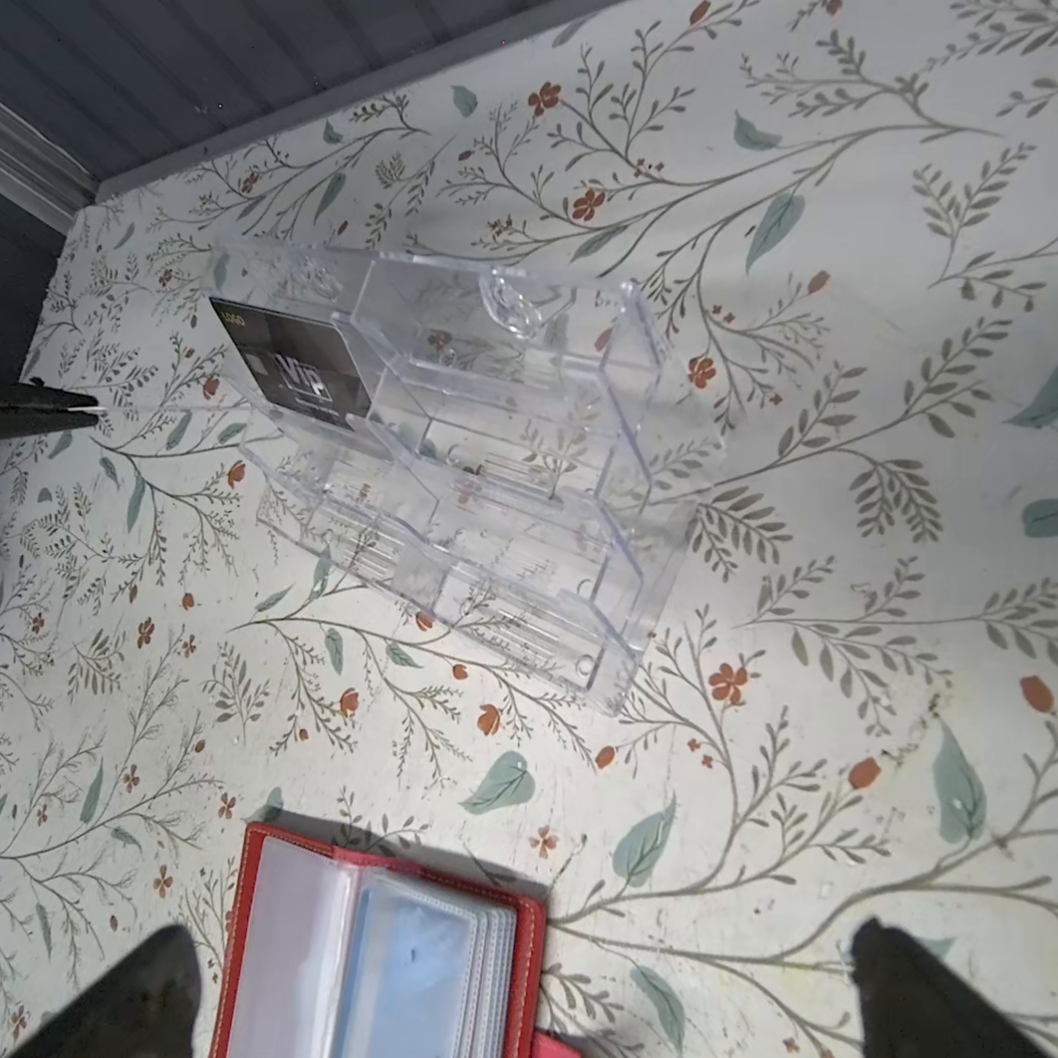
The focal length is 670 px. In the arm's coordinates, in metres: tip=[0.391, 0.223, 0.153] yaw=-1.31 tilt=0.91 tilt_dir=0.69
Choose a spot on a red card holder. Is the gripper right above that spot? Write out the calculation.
Red card holder: pixel (530, 915)
Going straight down, the gripper lands at: (752, 902)
Gap right in the picture ~ -0.078 m
Gap up in the picture ~ -0.007 m
Picture right, in the arm's axes = (cos(yaw), sin(yaw)) = (cos(-1.31), sin(-1.31)) = (0.258, -0.966)
Picture up, in the arm's axes = (-sin(yaw), cos(yaw)) = (0.966, 0.258)
Move = gap right * picture right + gap up * picture up = -0.078 * (0.258, -0.966) + (-0.007) * (0.966, 0.258) = (-0.027, 0.074) m
Goal = tip + move = (0.391, 0.223) + (-0.027, 0.074) = (0.364, 0.297) m
Length of the move = sqrt((-0.027)**2 + 0.074**2) = 0.079 m
Lined up (within 0.02 m)? 0.079 >= 0.02, so no
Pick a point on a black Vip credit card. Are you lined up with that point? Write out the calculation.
Black Vip credit card: pixel (298, 359)
Going straight down, the gripper lands at: (752, 902)
Gap right in the picture ~ -0.139 m
Gap up in the picture ~ 0.182 m
Picture right, in the arm's axes = (cos(yaw), sin(yaw)) = (cos(-1.31), sin(-1.31)) = (0.258, -0.966)
Picture up, in the arm's axes = (-sin(yaw), cos(yaw)) = (0.966, 0.258)
Move = gap right * picture right + gap up * picture up = -0.139 * (0.258, -0.966) + 0.182 * (0.966, 0.258) = (0.140, 0.181) m
Goal = tip + move = (0.391, 0.223) + (0.140, 0.181) = (0.531, 0.404) m
Length of the move = sqrt(0.140**2 + 0.181**2) = 0.229 m
Lined up (within 0.02 m)? 0.229 >= 0.02, so no
